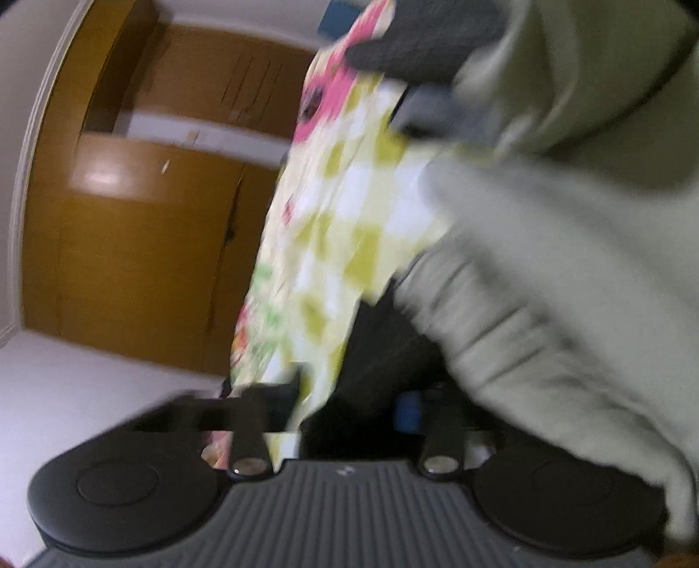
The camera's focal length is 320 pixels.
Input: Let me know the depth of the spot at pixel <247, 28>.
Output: Approx. 2.03 m.
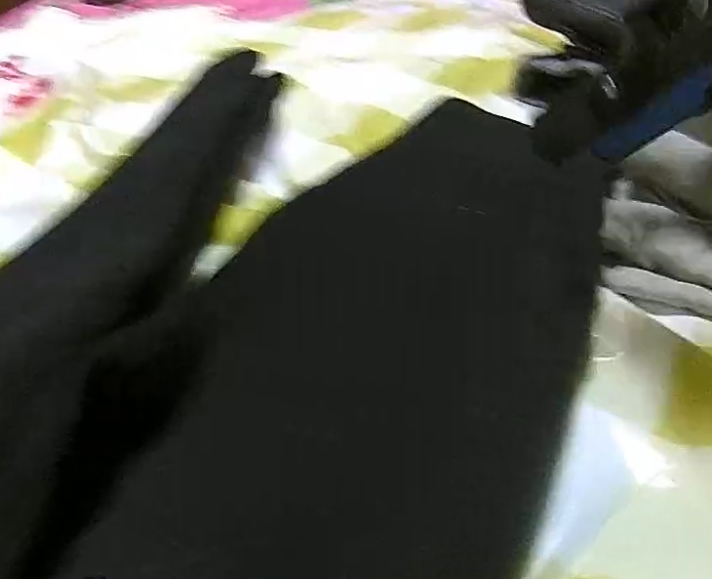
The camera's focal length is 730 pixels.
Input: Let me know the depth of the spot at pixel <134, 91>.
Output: Approx. 0.51 m.
